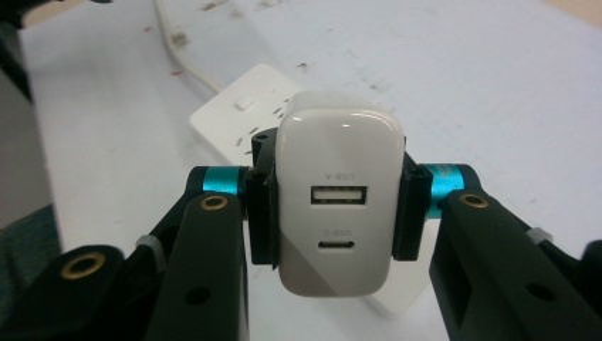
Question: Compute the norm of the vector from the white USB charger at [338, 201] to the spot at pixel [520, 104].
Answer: ~25.0 centimetres.

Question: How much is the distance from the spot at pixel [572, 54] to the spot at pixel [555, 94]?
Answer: ~5.4 centimetres.

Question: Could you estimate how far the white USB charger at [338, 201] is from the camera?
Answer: ~9.0 centimetres.

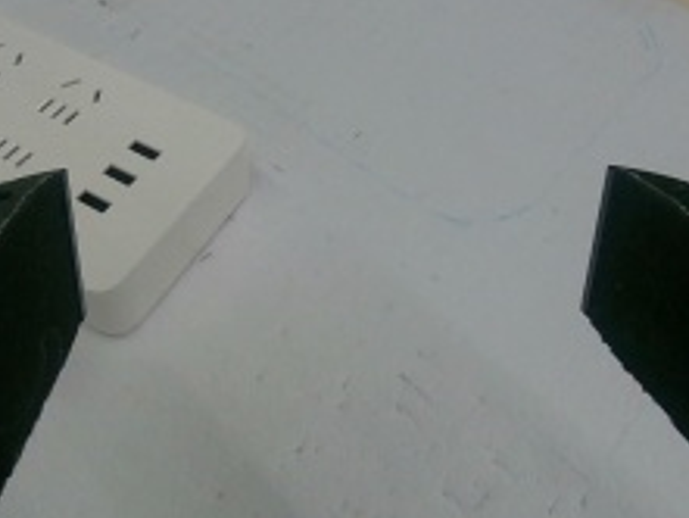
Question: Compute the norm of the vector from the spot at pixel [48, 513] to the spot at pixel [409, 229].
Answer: ~15.9 centimetres.

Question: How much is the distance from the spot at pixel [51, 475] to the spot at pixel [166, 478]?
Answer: ~3.5 centimetres.

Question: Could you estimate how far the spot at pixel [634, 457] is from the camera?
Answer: ~22.2 centimetres.

